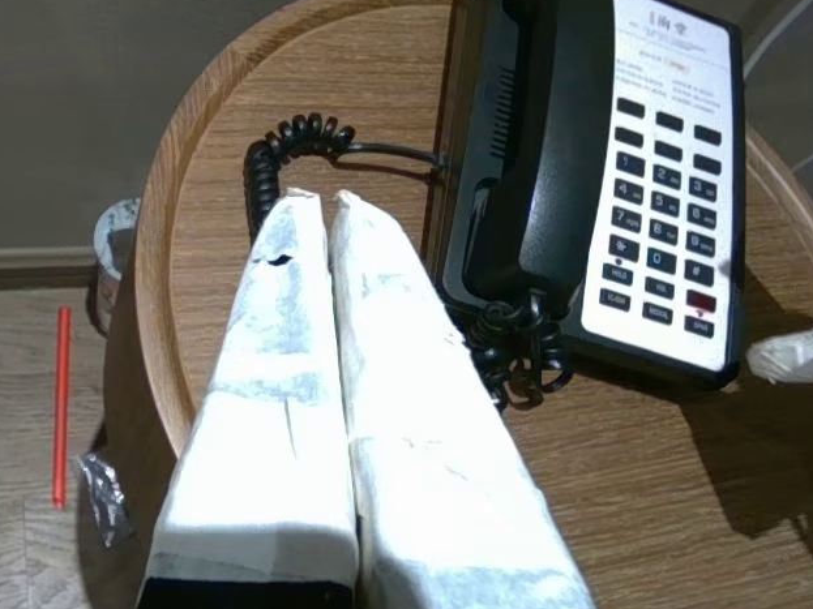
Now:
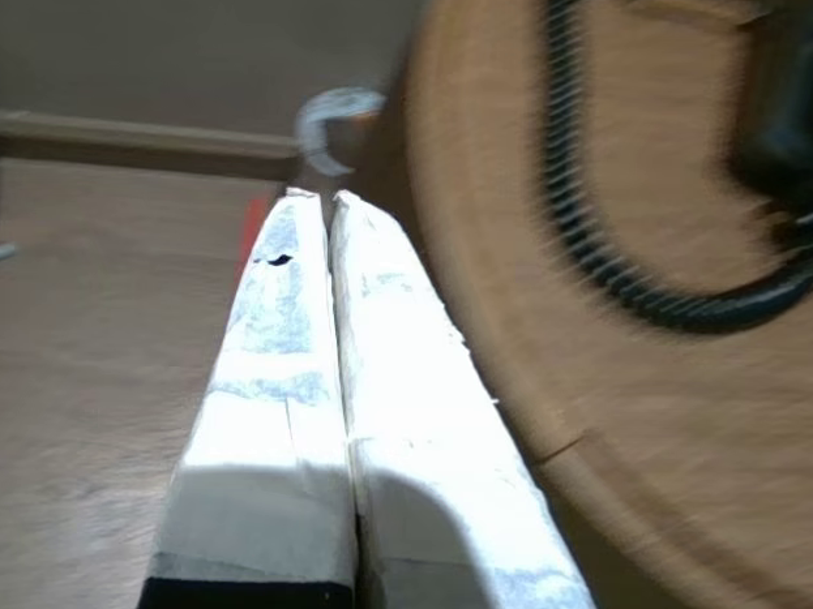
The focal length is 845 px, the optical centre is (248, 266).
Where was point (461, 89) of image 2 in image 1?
[177, 270]
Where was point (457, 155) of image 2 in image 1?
[177, 336]
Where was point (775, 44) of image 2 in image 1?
[446, 194]
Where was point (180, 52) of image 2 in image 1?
out of view
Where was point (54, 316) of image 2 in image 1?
out of view
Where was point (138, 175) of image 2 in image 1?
out of view
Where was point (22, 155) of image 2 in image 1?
out of view
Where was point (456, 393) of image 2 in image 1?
on the gripper
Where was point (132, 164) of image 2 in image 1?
out of view
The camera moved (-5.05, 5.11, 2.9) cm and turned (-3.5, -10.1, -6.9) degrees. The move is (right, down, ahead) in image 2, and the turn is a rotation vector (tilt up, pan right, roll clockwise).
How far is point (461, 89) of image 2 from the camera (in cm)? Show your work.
In image 1: (177, 270)
Lens distortion: small
Without the rotation = (177, 270) rotated by (3.5, 10.1, 6.9) degrees = (329, 219)
Shift in x = 329 - 461 = -132 px
Pixels from centre = 329 - 248 = 81 px
Depth = (focal length * move right - pixels from centre * move ahead) / shift = (845 * (-5.05) - 81 * 2.9) / (-132) = (-4267.25 - 234.9) / (-132) = -4502.15 / (-132) = 34.1 cm
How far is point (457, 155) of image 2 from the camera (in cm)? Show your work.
In image 1: (177, 336)
Lens distortion: small
Without the rotation = (177, 336) rotated by (3.5, 10.1, 6.9) degrees = (321, 284)
Shift in x = 321 - 457 = -136 px
Pixels from centre = 321 - 248 = 73 px
Depth = (focal length * move right - pixels from centre * move ahead) / shift = (845 * (-5.05) - 73 * 2.9) / (-136) = (-4267.25 - 211.7) / (-136) = -4478.95 / (-136) = 32.9 cm
